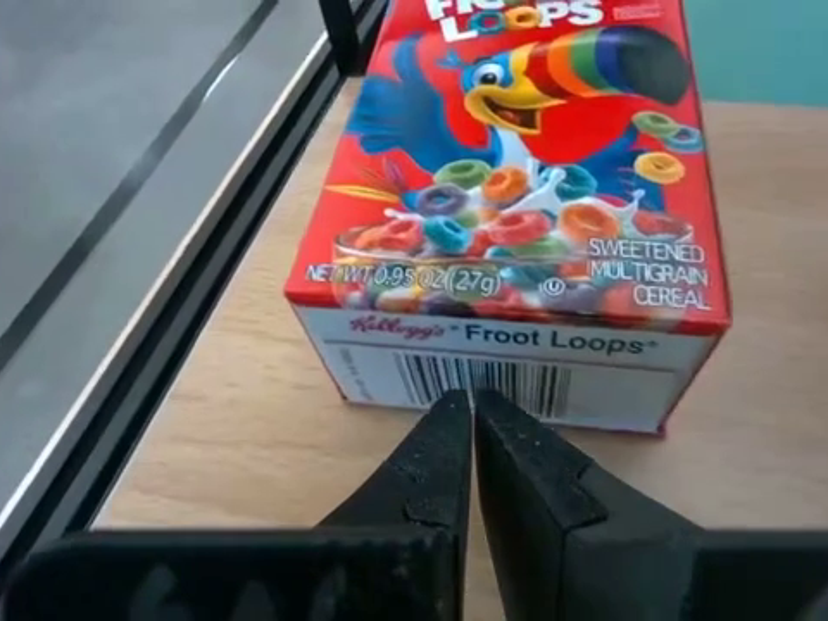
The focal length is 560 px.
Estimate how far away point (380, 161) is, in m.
0.116
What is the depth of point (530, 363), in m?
0.102
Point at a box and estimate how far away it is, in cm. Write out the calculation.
Pixel: (509, 269)
Opposite edges: (313, 216), (715, 216)
Span in the image = 715 - 313 = 402 px
Physical span ≈ 7.3 cm
Distance = focal length × physical span / span in the image = 560 × 7.3 / 402 = 10.2 cm
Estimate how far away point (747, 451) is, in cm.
11.2
